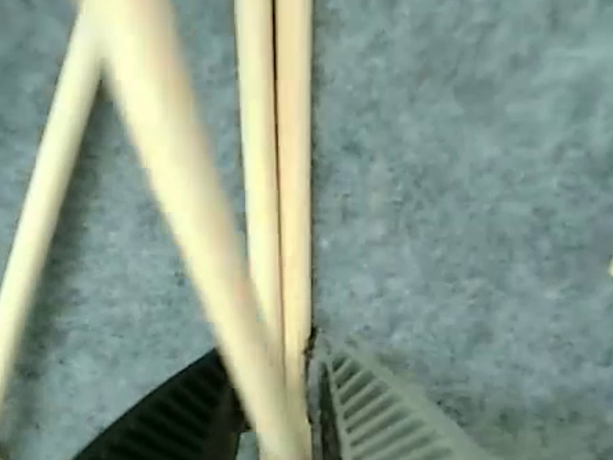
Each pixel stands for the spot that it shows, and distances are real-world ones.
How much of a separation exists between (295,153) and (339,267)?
24mm

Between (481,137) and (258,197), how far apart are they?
0.041 m

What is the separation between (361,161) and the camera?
4.35 inches

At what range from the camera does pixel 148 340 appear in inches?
4.94

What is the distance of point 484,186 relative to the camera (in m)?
0.111

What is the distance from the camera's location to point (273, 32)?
0.105 m

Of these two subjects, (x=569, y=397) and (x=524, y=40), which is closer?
(x=524, y=40)

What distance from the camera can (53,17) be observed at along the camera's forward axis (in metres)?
0.104

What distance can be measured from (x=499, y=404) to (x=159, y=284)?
73 mm

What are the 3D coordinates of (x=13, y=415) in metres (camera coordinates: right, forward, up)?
(-0.064, 0.133, -0.040)

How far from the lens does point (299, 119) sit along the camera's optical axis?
0.355 feet

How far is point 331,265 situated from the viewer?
118 mm

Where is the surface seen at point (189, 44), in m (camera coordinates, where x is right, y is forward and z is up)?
(-0.020, 0.108, 0.032)

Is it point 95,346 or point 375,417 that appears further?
point 95,346

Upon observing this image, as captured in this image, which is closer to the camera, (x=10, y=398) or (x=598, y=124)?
(x=598, y=124)

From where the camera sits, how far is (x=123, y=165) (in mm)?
112

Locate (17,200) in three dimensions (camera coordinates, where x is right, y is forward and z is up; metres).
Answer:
(-0.054, 0.115, 0.005)

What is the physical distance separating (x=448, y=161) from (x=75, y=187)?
0.067 m

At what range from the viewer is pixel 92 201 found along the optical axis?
0.375 ft

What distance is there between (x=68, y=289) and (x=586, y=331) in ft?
0.331

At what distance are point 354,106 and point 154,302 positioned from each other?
0.178 ft
